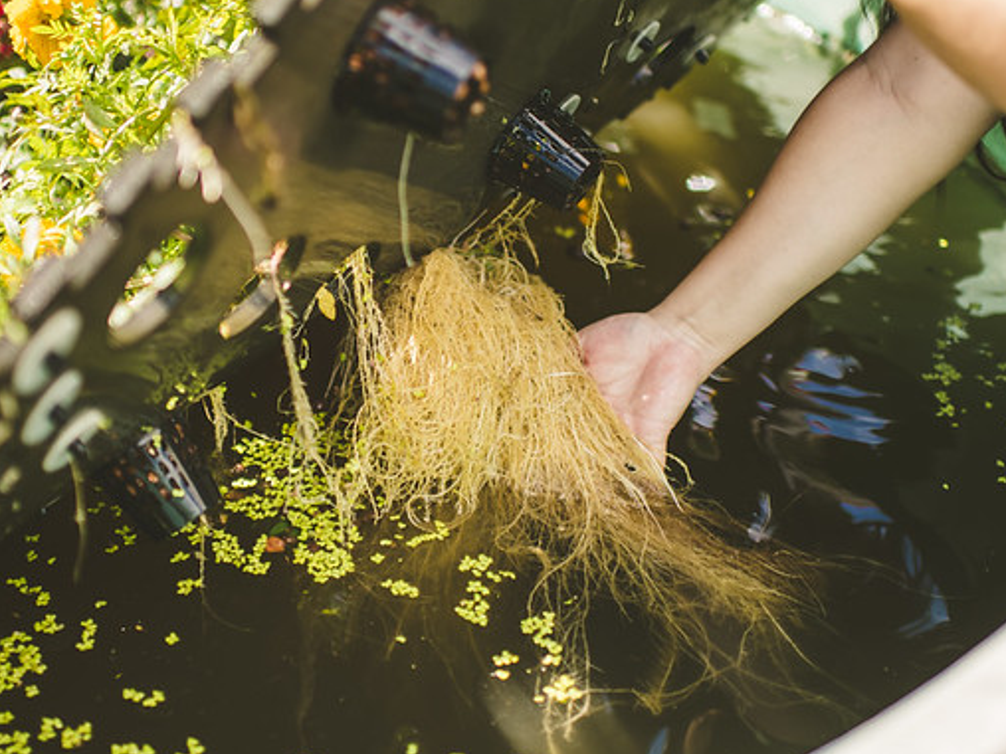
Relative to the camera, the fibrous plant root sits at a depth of 0.706 metres.
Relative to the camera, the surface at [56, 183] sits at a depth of 0.684 metres.
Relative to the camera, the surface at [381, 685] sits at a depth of 0.615 metres.
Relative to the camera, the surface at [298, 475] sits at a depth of 0.693 metres.
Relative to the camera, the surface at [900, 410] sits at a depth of 0.784 metres.
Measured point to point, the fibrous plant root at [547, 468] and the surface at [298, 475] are 0.147 metres apart.
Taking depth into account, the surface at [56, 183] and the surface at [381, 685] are 0.330 metres apart.
